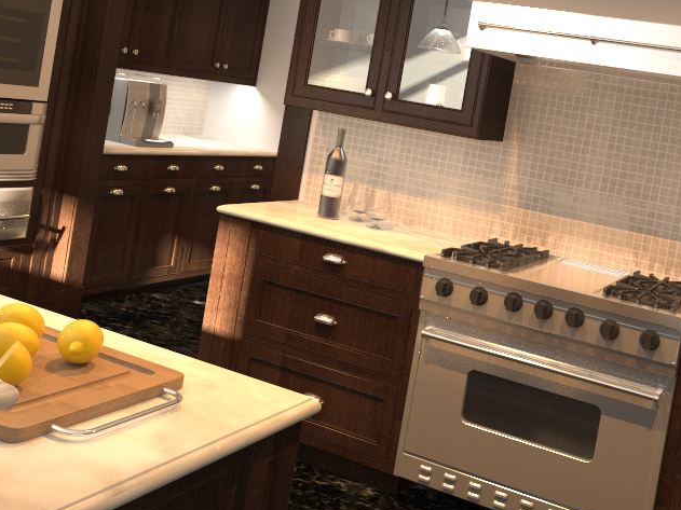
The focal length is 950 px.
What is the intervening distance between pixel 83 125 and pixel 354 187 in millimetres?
1754

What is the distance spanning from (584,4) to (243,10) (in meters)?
3.75

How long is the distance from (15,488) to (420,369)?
234 centimetres

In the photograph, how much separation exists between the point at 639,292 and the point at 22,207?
304 centimetres

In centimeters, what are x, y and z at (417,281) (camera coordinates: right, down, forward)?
(28, 10, 350)

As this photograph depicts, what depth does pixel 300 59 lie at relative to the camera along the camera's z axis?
13.1 feet

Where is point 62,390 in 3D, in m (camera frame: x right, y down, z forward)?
(-0.43, 0.21, 1.56)

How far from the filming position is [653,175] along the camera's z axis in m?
3.64

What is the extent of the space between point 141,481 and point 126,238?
4.36 meters

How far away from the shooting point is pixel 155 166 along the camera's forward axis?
5648 millimetres

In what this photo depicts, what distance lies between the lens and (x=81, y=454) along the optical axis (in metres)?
1.39

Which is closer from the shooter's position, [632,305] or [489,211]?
[632,305]

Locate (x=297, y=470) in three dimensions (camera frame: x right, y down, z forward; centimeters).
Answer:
(-16, 80, 377)

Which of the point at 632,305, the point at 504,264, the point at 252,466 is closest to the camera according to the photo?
the point at 252,466

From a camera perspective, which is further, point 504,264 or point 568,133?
point 568,133

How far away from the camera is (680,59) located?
9.80ft

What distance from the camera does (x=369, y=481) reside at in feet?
12.2

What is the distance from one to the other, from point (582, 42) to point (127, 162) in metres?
3.06

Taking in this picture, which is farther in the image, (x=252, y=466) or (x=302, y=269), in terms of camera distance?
(x=302, y=269)

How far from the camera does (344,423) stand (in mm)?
3702

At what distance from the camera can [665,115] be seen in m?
3.59

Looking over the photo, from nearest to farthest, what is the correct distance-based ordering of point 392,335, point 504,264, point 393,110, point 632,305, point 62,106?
1. point 632,305
2. point 504,264
3. point 392,335
4. point 393,110
5. point 62,106

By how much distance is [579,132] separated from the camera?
148 inches
